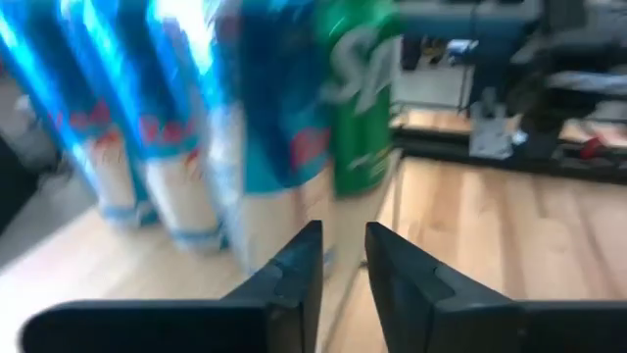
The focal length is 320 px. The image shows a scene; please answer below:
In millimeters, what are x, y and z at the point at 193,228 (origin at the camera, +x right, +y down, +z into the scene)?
(-66, 26, 170)

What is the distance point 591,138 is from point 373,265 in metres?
0.550

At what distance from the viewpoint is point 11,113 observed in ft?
8.976

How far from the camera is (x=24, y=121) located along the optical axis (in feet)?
8.512

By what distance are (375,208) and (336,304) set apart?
72mm

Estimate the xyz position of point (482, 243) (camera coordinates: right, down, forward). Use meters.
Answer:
(0.189, 0.072, 0.358)

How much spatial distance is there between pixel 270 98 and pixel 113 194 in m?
0.139

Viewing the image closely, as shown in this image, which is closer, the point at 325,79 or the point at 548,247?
the point at 325,79

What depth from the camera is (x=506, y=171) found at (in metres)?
0.462

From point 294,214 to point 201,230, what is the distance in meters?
0.067

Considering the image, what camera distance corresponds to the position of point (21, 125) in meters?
2.546

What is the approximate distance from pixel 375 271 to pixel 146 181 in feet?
0.410

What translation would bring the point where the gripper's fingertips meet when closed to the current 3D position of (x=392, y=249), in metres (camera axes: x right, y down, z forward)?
(0.009, -0.001, -0.028)

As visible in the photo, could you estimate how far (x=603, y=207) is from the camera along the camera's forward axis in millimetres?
388

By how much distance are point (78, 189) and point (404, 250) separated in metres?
2.508

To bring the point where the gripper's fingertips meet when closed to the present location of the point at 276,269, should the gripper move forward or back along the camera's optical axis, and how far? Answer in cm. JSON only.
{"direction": "back", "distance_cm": 3.9}

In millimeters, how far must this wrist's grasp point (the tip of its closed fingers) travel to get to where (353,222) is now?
87

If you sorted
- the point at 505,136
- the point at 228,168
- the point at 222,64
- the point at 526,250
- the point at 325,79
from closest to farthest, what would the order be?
1. the point at 222,64
2. the point at 228,168
3. the point at 325,79
4. the point at 526,250
5. the point at 505,136

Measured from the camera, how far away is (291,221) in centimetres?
13.4

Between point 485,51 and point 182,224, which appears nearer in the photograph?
point 182,224

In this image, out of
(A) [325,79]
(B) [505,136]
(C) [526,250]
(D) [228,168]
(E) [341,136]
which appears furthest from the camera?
(B) [505,136]

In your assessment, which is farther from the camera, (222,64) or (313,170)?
(313,170)

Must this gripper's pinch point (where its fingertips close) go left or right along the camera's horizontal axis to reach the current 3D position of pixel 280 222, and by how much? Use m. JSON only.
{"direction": "left", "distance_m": 0.025}

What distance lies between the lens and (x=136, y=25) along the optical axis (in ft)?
0.364

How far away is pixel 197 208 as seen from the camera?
0.163 m

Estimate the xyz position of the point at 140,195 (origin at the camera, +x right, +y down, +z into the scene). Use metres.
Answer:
(-0.107, 0.010, 0.192)

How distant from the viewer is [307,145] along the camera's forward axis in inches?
4.69
